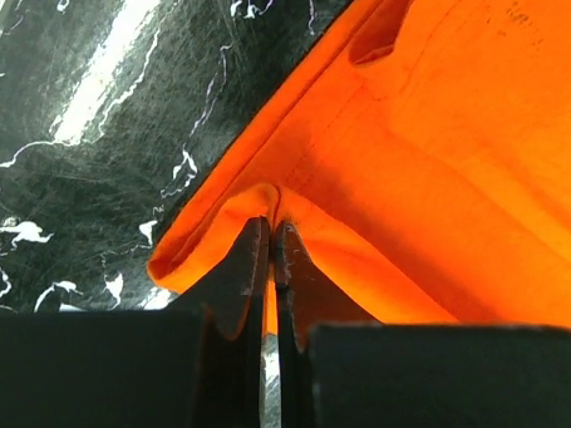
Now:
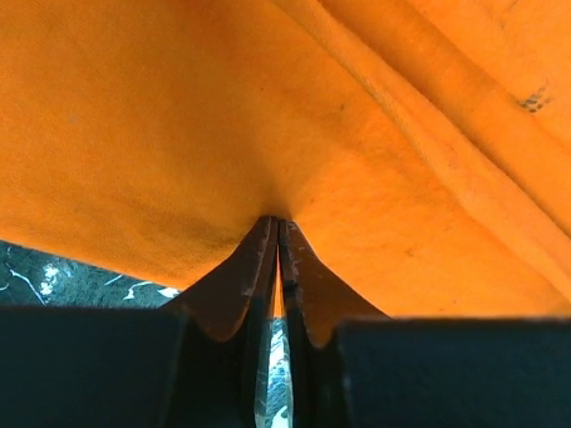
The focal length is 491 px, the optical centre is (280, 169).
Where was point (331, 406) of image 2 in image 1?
on the gripper
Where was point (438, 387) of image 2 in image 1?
on the gripper
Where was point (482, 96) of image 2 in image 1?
out of view
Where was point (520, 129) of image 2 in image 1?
out of view
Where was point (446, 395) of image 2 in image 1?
on the gripper
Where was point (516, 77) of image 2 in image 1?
out of view
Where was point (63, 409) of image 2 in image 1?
on the gripper
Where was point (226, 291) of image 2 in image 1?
on the gripper
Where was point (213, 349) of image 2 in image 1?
on the gripper
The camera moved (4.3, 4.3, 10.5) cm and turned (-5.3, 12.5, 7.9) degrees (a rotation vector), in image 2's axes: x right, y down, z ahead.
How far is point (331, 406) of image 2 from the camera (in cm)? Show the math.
In image 1: it moves with the camera, so can't triangulate
Depth ~ 3.8 cm
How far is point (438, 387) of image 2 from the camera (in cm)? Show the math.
In image 1: it moves with the camera, so can't triangulate
Depth ~ 3.1 cm
